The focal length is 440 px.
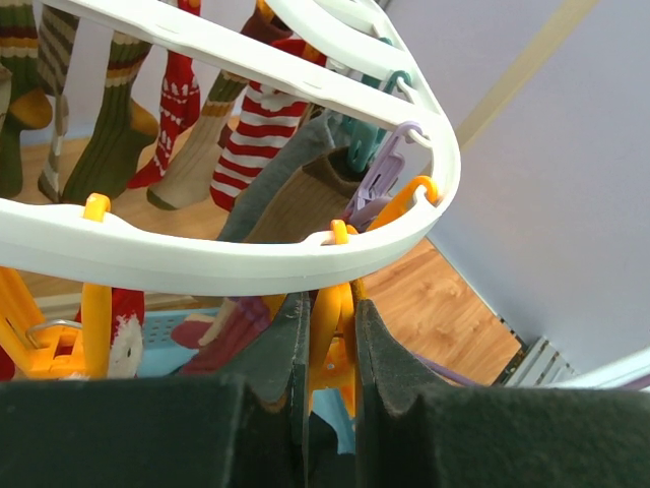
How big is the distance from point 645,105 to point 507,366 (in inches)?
19.10

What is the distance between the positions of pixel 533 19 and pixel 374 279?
1.674 ft

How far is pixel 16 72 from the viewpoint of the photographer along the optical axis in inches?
16.11

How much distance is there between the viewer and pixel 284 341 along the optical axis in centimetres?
9.9

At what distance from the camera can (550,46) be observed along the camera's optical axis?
1.382ft

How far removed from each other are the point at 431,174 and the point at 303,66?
0.074 meters

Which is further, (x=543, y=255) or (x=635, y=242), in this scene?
(x=543, y=255)

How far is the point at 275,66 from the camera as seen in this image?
19.0 centimetres

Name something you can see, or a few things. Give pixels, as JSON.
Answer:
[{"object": "orange peg", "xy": [334, 341]}]

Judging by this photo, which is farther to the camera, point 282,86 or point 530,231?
point 530,231

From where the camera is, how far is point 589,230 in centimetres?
75.6

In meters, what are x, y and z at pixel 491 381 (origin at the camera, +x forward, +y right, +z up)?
(0.757, 0.292, -0.242)

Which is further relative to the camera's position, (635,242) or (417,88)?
(635,242)

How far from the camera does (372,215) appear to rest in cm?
23.0

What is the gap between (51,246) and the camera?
3.44 inches

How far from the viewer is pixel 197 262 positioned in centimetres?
9.9

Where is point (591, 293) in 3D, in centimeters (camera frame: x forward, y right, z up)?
(79.0, 49.3, -9.1)

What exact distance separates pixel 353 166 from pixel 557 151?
2.029ft
